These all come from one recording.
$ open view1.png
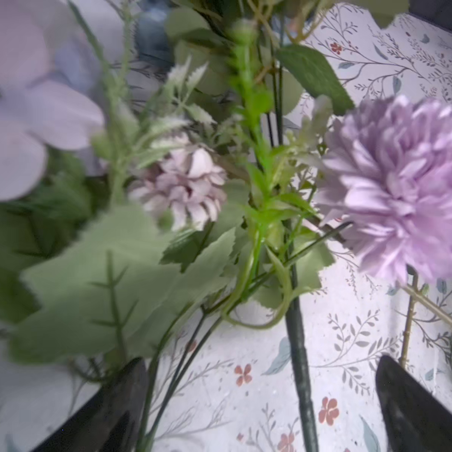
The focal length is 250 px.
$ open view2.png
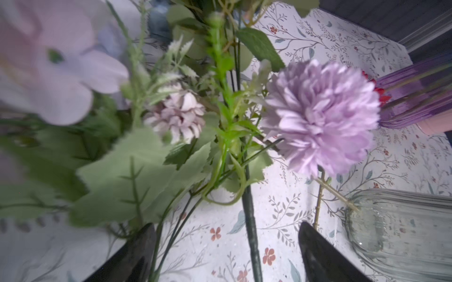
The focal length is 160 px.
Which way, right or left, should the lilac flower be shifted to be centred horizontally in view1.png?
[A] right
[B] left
[B] left
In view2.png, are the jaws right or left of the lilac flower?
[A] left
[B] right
[A] left
